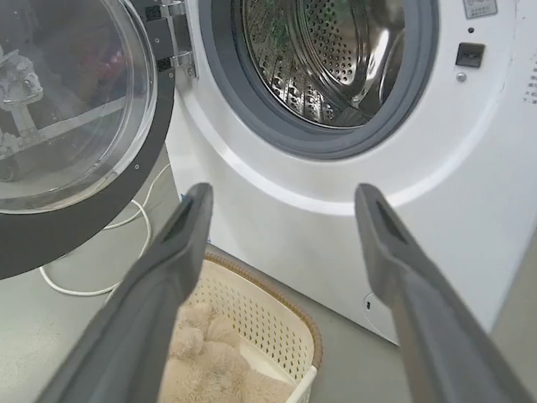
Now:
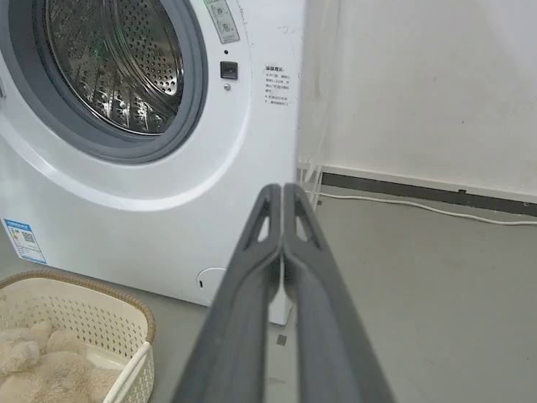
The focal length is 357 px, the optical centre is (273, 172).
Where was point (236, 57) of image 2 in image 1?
[486, 37]
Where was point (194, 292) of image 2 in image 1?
[360, 311]
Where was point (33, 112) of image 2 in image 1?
[221, 95]
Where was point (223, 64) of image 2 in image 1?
[463, 46]
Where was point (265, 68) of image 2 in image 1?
out of view
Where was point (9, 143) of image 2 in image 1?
[196, 124]
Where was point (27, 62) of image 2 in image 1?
[223, 43]
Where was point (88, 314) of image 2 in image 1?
[247, 308]
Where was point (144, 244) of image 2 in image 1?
[310, 247]
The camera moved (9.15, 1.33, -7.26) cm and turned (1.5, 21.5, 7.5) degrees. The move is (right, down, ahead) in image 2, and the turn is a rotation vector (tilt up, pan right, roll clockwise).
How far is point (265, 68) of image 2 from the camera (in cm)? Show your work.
In image 1: out of view, so can't triangulate
Estimated depth ~ 41.9 cm
